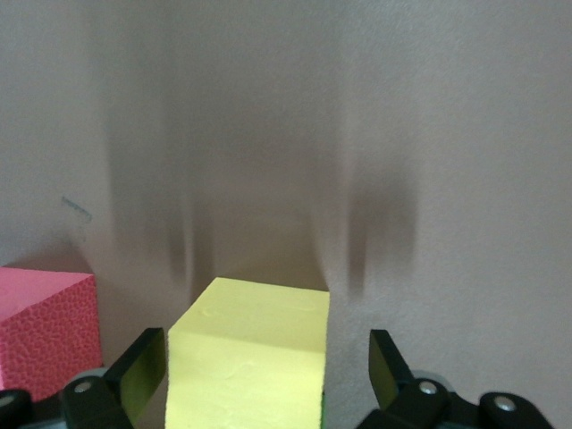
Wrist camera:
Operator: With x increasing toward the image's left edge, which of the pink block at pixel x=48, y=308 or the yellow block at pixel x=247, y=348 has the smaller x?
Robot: the yellow block
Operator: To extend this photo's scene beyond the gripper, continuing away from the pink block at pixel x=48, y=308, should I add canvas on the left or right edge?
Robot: right
